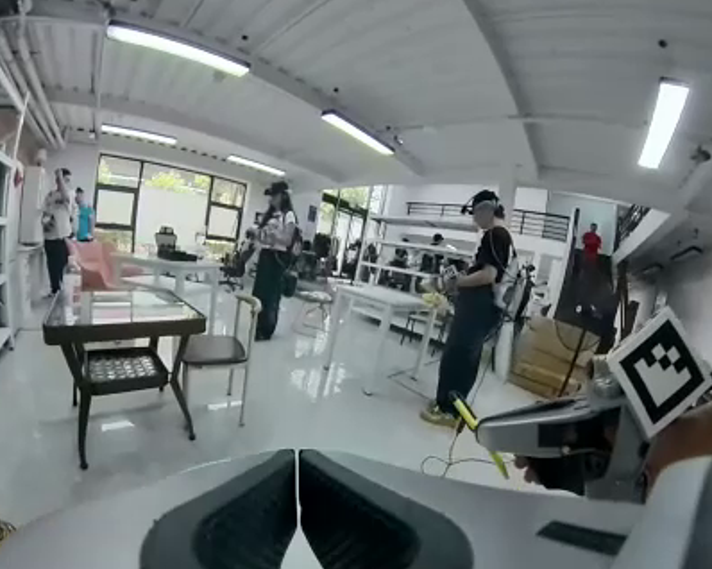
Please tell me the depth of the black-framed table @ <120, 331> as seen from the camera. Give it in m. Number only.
0.71
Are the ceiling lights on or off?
They are on.
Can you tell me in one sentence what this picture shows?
It is a wide-angle view of a bright, white-floored workshop with tables, a chair and shelves, where several people are standing about, some of them wearing headgear, and gripper devices are visible in the foreground.
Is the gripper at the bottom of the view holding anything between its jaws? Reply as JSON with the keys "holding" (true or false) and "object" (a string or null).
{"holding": false, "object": null}
